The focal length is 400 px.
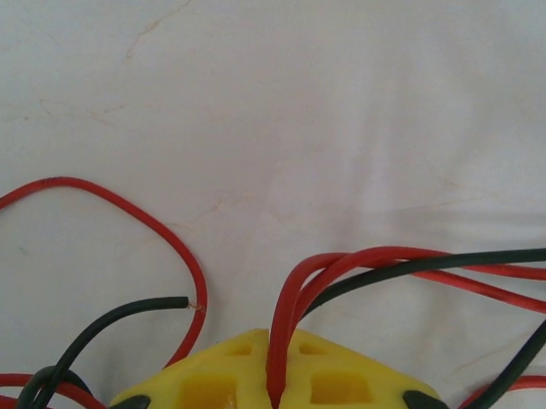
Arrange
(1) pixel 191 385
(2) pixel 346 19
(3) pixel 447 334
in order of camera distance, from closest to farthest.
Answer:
(1) pixel 191 385 → (3) pixel 447 334 → (2) pixel 346 19

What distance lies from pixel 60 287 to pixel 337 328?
0.091m

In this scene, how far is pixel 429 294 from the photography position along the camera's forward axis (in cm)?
11.8

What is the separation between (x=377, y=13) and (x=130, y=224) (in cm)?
11.1

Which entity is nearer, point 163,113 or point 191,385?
point 191,385

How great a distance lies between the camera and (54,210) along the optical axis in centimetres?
13.5

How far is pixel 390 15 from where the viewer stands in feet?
0.444

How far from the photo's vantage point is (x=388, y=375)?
0.228 feet

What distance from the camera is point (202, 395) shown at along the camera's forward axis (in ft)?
0.239

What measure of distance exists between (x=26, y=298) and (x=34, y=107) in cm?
6.8

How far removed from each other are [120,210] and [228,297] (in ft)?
0.154

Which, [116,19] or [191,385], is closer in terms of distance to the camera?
[191,385]

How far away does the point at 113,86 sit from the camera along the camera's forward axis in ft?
0.462

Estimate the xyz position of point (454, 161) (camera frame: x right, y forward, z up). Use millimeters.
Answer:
(57, 125, 13)

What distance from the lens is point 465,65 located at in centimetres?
13.0

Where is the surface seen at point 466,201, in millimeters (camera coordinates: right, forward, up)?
(60, 122, 1)

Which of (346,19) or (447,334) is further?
(346,19)

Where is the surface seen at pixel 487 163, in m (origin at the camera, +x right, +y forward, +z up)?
(0.067, 0.123, 0.013)

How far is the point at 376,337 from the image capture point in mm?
117

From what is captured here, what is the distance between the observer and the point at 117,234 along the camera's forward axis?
0.131 meters

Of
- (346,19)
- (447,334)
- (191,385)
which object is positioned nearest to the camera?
(191,385)

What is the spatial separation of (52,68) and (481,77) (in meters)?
0.151

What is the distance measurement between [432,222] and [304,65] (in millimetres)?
67
